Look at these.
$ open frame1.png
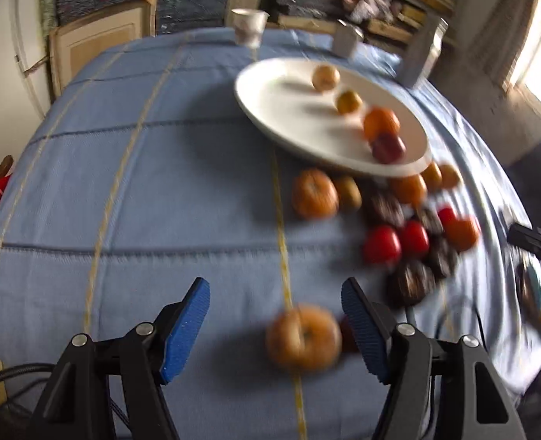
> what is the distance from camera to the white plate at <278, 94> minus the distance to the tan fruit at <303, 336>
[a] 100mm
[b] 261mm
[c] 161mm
[c]
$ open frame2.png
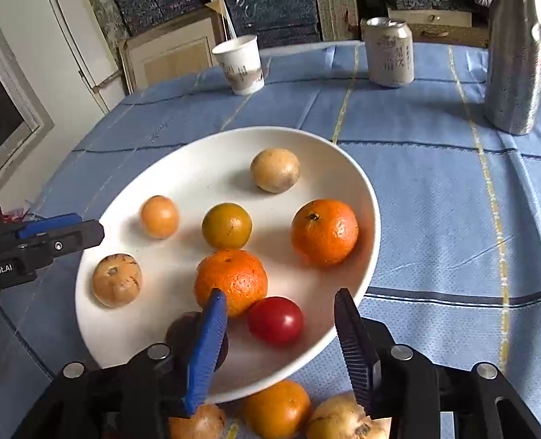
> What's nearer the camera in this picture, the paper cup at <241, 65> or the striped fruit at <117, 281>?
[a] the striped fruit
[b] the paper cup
[a]
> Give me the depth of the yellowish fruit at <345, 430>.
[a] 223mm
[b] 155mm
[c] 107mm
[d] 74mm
[c]
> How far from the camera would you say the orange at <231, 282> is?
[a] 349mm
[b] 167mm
[b]
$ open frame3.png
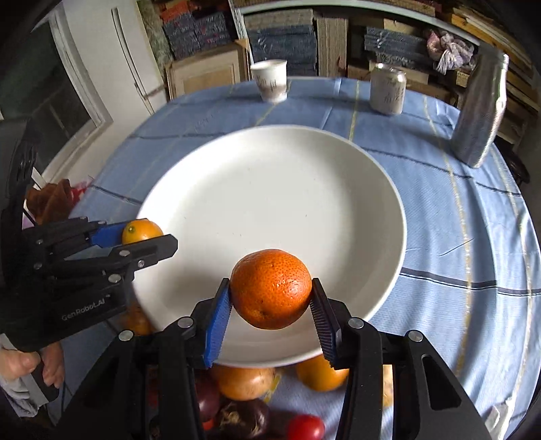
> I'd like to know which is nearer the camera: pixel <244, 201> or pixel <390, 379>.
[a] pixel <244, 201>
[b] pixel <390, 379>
[b]
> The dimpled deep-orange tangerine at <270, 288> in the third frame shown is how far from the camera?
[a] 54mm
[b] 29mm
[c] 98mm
[c]
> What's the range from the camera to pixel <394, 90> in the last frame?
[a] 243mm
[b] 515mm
[a]
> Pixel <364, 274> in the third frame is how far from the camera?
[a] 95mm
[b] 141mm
[b]
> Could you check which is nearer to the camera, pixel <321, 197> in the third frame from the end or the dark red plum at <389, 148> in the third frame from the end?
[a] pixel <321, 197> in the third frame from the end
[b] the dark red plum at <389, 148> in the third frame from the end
[a]
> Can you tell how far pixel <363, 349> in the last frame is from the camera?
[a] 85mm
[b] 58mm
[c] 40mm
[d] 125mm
[b]
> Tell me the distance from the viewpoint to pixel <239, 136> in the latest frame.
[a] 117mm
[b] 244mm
[b]
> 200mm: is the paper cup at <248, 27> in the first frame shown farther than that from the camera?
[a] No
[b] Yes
[b]
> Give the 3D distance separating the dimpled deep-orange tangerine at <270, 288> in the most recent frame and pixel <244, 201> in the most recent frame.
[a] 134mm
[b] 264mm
[a]
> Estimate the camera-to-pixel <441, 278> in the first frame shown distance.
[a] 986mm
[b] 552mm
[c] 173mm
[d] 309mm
[c]
